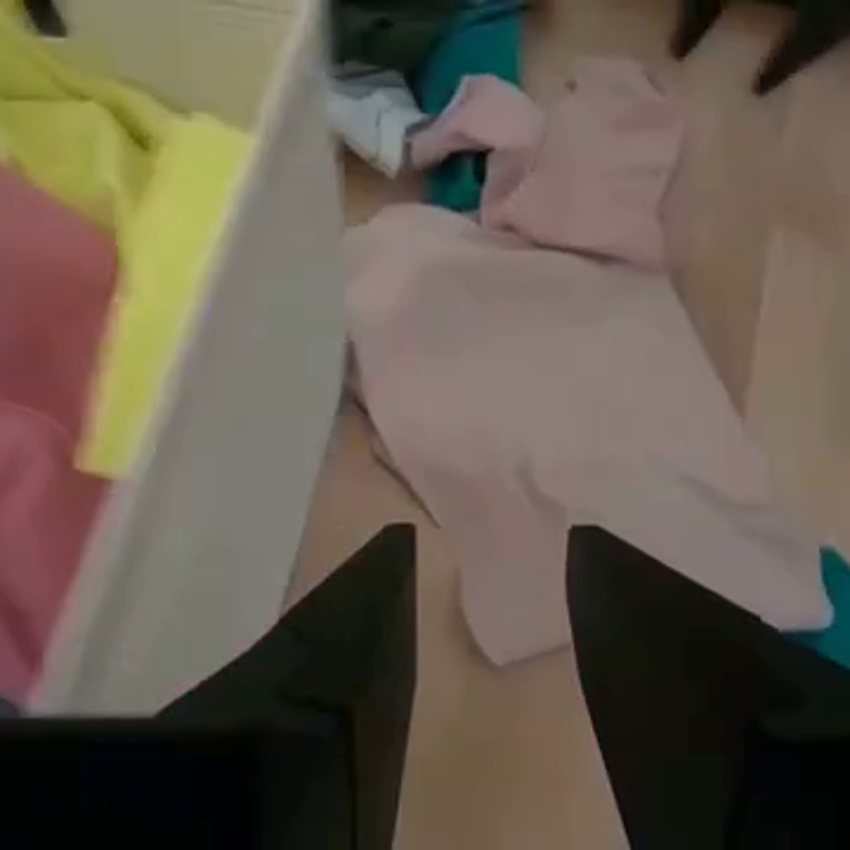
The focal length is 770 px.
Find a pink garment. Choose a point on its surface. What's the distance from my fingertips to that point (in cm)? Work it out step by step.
Where the fingertips would meet: pixel (497, 566), depth ≈ 11.0 cm
Pink garment: pixel (553, 414), depth ≈ 37.9 cm
Forward = object depth - fingertip depth = 37.9 - 11.0 = 26.9 cm
Right of the fingertips ≈ 5.3 cm
Down from the fingertips ≈ -2.8 cm
Straight-line distance = sqrt(forward^2 + right^2 + down^2) = sqrt(26.9^2 + 5.3^2 + (-2.8)^2) = 27.6 cm
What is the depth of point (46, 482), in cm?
19.3
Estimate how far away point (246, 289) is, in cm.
21.2
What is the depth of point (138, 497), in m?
0.163
